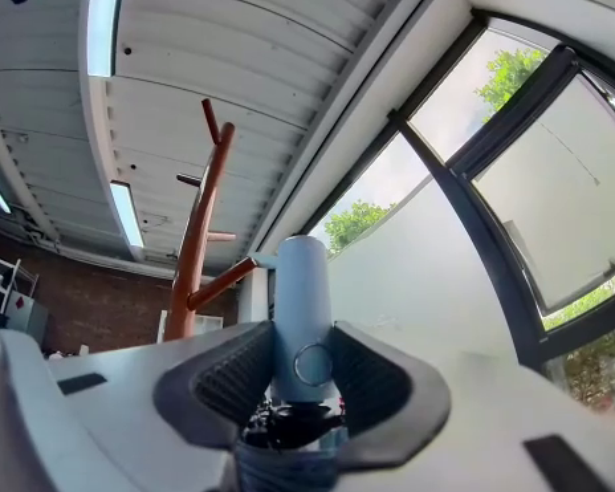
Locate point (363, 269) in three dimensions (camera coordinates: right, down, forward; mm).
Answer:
(408, 177, 1436)

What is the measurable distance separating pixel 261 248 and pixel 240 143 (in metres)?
1.521

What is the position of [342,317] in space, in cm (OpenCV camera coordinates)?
(27.8, 57.2, 156.4)

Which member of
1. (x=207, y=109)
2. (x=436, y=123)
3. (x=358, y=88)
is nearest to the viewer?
(x=207, y=109)

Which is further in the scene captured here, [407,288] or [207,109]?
[407,288]

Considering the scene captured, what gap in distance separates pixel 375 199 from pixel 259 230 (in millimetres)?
1670

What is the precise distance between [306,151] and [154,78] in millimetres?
1425

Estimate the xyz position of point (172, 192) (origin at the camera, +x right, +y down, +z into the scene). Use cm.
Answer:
(-162.6, -60.9, 207.8)

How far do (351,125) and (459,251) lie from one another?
111.0 cm

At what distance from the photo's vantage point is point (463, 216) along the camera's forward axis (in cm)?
75.4

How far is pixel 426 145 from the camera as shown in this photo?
3.160ft

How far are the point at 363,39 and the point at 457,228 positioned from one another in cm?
141.3

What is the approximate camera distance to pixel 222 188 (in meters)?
2.133

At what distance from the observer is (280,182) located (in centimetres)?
210.1

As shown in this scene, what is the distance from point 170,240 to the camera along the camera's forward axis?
115.20 inches

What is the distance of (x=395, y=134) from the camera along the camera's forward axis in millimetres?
1279

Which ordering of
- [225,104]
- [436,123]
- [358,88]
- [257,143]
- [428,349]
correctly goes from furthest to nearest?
1. [257,143]
2. [225,104]
3. [358,88]
4. [436,123]
5. [428,349]

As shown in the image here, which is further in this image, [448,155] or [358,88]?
[358,88]

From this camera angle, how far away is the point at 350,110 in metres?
1.243

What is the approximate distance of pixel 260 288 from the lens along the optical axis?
301.8 centimetres

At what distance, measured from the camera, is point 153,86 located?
1052mm

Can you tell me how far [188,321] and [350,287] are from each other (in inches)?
56.20

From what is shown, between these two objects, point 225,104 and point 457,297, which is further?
point 225,104
